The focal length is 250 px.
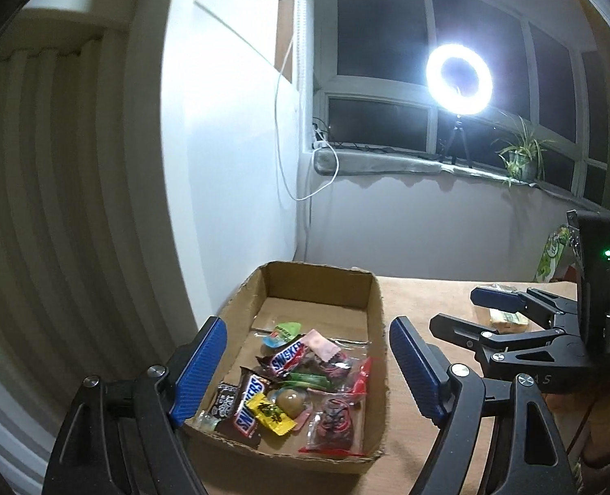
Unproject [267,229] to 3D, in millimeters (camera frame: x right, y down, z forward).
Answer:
(-71, -33, 469)

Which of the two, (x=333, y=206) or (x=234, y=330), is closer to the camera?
(x=234, y=330)

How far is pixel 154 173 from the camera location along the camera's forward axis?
0.145 meters

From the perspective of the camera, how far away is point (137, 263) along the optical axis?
17.6cm

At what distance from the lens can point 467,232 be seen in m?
0.774

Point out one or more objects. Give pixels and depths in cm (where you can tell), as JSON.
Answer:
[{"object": "green packet", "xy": [551, 255]}, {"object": "shallow cardboard box", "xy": [377, 348]}, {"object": "potted plant", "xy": [520, 157]}, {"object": "ring light", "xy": [460, 79]}, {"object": "yellow candy", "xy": [272, 418], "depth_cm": 17.1}, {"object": "green jelly cup", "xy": [287, 332], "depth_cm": 27.2}]

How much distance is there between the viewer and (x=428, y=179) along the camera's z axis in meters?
0.733

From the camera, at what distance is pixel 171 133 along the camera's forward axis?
0.146 meters

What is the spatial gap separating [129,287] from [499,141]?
1.866m

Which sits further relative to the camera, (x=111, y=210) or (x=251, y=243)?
(x=251, y=243)

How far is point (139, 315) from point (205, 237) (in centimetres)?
10.6

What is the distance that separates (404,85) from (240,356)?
5.287 ft

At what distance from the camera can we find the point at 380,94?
126.0 cm

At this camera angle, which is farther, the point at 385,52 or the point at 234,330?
the point at 385,52

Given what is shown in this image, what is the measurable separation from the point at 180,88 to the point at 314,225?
2.328 feet

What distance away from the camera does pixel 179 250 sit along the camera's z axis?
17.5 cm

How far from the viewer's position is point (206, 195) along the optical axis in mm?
226

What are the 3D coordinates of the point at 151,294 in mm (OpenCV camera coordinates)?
(-135, 40, 188)
